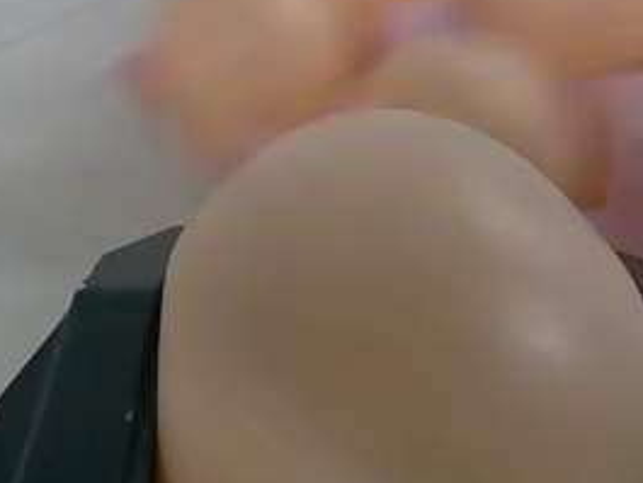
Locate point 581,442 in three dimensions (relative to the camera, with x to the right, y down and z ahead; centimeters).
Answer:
(1.6, 1.3, 6.2)

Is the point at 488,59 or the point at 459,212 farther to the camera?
the point at 488,59

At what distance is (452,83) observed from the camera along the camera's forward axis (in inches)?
5.44

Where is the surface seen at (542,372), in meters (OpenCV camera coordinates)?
(0.014, 0.008, 0.062)

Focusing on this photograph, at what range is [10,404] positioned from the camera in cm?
6.6

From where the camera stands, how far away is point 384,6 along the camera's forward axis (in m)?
0.172

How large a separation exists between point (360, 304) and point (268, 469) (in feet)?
0.040

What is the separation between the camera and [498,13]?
15.2cm

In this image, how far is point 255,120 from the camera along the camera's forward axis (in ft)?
0.508

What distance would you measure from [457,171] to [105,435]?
0.100 ft

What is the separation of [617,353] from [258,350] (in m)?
0.024

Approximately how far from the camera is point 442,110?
0.136 m

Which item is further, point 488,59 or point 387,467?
point 488,59

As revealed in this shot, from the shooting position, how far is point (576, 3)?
0.144 meters

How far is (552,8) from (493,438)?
0.331ft

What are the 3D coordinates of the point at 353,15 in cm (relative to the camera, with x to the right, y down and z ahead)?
(0.6, -4.0, 17.0)

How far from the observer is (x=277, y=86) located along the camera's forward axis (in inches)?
6.04

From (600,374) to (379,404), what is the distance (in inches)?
0.58

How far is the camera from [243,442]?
0.063 metres
